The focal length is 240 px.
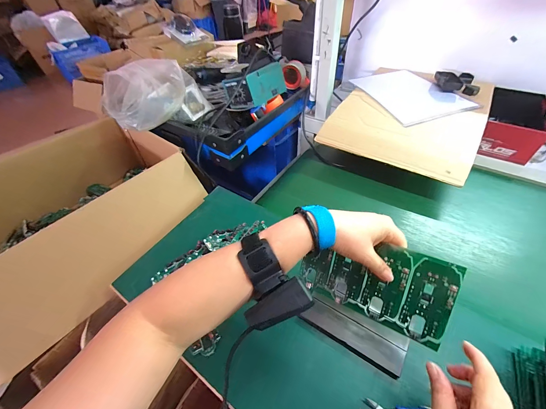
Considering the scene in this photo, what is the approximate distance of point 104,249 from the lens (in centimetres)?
52.1

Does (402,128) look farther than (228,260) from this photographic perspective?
Yes

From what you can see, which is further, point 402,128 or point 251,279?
point 402,128

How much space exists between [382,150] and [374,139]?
0.120 feet

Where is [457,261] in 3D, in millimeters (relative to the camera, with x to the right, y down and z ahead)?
(333, 102, 439)

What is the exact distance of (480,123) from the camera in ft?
1.867

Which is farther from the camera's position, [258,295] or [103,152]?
[103,152]

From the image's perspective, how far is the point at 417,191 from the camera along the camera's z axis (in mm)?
595

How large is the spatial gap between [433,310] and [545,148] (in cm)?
68.7

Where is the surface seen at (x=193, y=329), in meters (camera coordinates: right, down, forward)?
(-0.080, 0.126, 0.246)

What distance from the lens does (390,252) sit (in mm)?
308

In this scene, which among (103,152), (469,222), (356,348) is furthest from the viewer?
(103,152)

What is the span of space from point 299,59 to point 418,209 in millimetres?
661

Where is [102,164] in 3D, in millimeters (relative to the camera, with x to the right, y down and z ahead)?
(-620, -146, 885)

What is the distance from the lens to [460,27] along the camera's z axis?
0.701m

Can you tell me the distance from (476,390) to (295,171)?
525mm

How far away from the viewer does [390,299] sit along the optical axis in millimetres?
312

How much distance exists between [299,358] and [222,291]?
196 millimetres

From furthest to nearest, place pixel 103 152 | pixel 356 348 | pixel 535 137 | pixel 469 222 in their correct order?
pixel 103 152
pixel 535 137
pixel 469 222
pixel 356 348

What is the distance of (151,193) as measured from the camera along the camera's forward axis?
0.558 m

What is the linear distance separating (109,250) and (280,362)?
0.424 meters

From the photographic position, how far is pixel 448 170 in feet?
1.680

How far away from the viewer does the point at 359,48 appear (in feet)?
2.802
